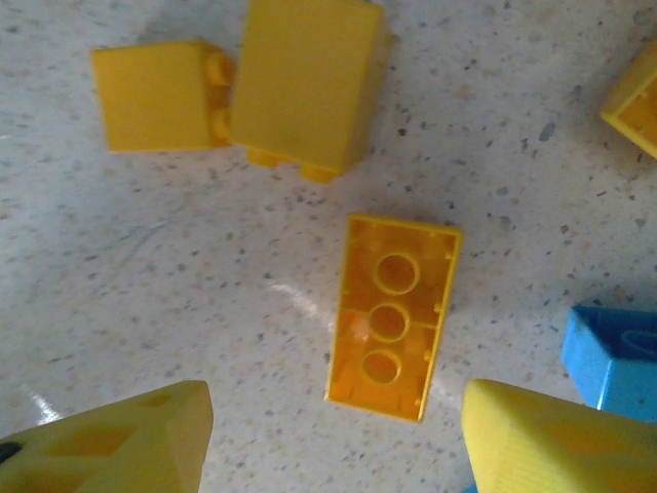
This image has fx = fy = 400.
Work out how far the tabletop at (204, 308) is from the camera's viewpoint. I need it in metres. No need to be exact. Its depth is about 0.16 metres.
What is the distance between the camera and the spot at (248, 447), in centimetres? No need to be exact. Close to 18 centimetres.
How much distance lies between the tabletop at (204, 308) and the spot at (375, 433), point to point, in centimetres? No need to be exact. It's about 8 centimetres.
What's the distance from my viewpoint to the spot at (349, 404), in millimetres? 130 millimetres.
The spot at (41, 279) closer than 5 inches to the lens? no
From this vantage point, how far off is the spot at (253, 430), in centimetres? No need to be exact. The camera is 17 centimetres from the spot at (253, 430).
